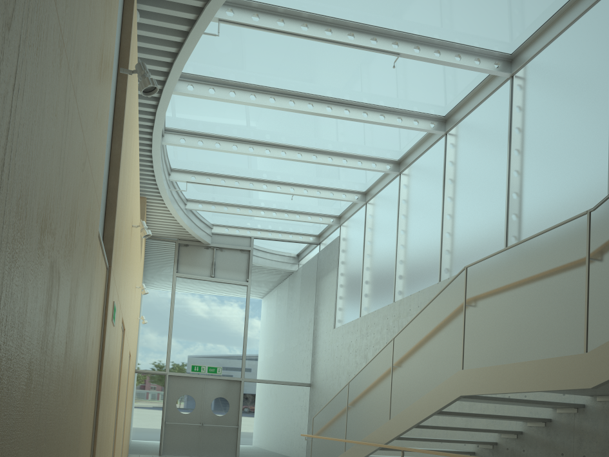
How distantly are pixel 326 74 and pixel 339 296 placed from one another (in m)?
6.25

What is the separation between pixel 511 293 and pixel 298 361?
35.6 ft

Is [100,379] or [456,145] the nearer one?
[100,379]

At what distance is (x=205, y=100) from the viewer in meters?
9.38

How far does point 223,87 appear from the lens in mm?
8935

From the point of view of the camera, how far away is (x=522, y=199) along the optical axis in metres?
7.42

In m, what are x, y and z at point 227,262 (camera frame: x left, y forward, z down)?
(2.09, 15.23, 0.93)

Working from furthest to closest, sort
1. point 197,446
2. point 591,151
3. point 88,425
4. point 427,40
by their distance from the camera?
point 197,446
point 427,40
point 591,151
point 88,425

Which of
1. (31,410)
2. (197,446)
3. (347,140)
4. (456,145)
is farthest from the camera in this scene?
(197,446)

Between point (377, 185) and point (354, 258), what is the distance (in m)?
1.75

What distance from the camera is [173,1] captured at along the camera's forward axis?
6539mm

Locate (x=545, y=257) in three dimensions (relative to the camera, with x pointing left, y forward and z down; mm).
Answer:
(-1855, 4316, 224)

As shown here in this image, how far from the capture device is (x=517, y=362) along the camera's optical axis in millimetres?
4286

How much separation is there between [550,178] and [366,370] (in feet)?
10.6

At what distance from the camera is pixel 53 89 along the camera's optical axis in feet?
5.12

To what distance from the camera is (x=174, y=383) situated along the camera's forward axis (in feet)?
45.2

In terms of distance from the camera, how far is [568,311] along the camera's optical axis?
3.93m

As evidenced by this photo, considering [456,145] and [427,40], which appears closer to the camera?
[427,40]

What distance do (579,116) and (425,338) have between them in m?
3.10

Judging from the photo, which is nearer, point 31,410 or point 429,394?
point 31,410

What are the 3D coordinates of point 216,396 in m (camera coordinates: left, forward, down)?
(2.36, 13.97, 4.33)

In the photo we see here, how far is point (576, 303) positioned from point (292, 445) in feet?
38.3

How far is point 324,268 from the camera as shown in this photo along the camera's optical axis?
599 inches
